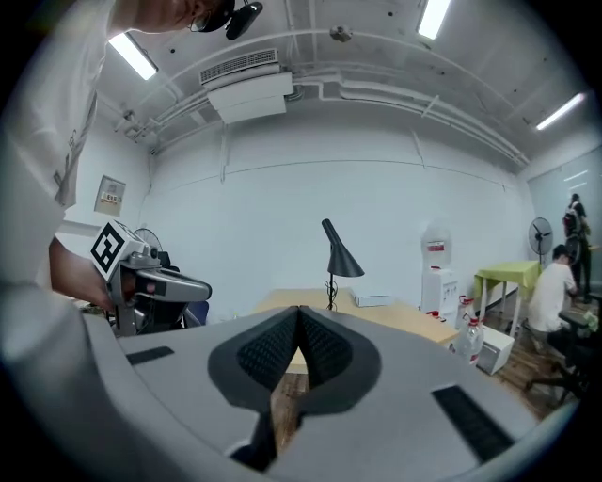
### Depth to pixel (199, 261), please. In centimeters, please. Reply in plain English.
In camera coordinates, pixel (199, 261) has a depth of 155cm.

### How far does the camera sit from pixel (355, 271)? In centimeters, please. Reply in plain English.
The estimated depth of pixel (355, 271) from the camera is 50cm.

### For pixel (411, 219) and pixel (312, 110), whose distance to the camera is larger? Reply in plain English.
Measured from the camera, the farther of pixel (411, 219) and pixel (312, 110) is pixel (312, 110).

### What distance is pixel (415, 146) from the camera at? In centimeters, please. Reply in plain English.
Pixel (415, 146) lies at roughly 147cm from the camera.

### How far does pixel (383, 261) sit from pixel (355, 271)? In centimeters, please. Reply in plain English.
In the real scene, pixel (355, 271) and pixel (383, 261) are separated by 109cm, point to point.

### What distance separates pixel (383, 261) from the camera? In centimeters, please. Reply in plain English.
Pixel (383, 261) appears at a camera distance of 136cm.

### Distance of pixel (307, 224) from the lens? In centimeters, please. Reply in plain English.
Looking through the camera, pixel (307, 224) is about 147cm away.

